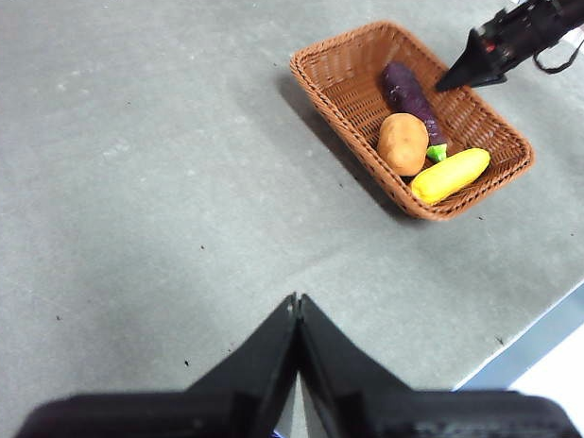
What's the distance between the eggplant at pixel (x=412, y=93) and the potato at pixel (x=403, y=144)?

~12.0 centimeters

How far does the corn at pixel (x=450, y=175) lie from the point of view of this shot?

Depth: 49.7 centimeters.

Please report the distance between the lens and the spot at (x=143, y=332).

The spot at (x=143, y=332) sits about 39.6 centimeters away.

